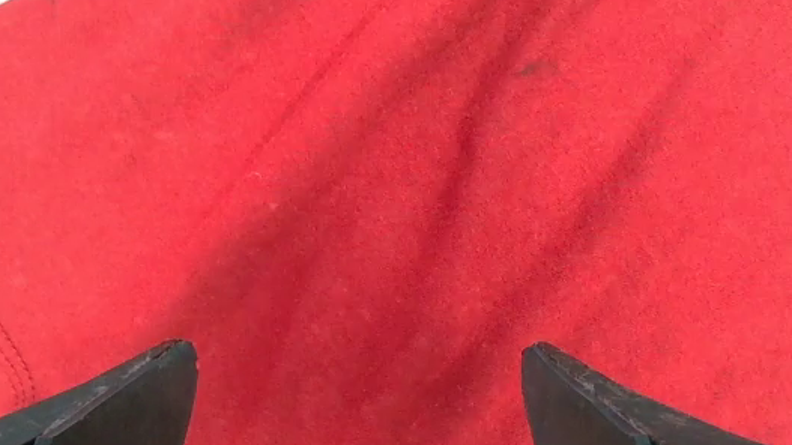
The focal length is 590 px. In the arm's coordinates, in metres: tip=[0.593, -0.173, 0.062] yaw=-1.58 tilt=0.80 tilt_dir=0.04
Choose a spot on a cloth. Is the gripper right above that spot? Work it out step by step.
Cloth: pixel (358, 154)
Spot straight below the gripper: (368, 326)
Gap right in the image ≈ -0.002 m
Gap up in the image ≈ 0.053 m
Image right, in the arm's axes = (cos(yaw), sin(yaw)) = (cos(-1.58), sin(-1.58)) = (-0.009, -1.000)
Image up, in the arm's axes = (-sin(yaw), cos(yaw)) = (1.000, -0.009)
Move = gap right × image right + gap up × image up = -0.002 × (-0.009, -1.000) + 0.053 × (1.000, -0.009) = (0.053, 0.002) m
Goal = tip + move = (0.593, -0.173) + (0.053, 0.002) = (0.646, -0.171) m
Length of the move = √(0.053² + 0.002²) = 0.053 m
Lined up (within 0.02 m)? 0.053 ≥ 0.02, so no
